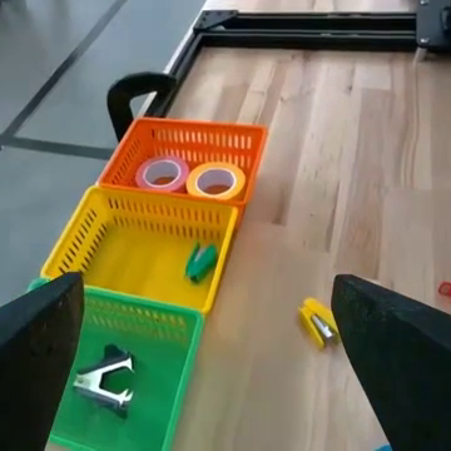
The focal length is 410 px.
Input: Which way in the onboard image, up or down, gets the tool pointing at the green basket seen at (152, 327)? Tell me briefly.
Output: Down, in the camera frame.
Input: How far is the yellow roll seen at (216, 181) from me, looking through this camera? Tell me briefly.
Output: Close to 444 millimeters.
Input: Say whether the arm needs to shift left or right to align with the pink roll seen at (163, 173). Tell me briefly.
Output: Going by the photo, left.
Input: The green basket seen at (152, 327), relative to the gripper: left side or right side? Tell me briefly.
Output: Left, as far as I can tell.
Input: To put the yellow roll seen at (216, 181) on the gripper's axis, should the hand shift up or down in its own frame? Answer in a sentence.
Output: It's down in the gripper's frame.
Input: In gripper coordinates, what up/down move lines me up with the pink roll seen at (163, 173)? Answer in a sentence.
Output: It's 43 millimeters down in the gripper's frame.
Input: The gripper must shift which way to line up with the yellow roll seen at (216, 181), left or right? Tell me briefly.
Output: Right, no doubt.
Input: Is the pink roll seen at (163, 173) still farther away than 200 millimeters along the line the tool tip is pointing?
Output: yes
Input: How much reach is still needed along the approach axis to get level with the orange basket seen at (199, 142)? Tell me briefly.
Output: 371 millimeters along the approach axis.
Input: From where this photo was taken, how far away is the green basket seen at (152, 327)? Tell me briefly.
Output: Depth: 340 millimeters.
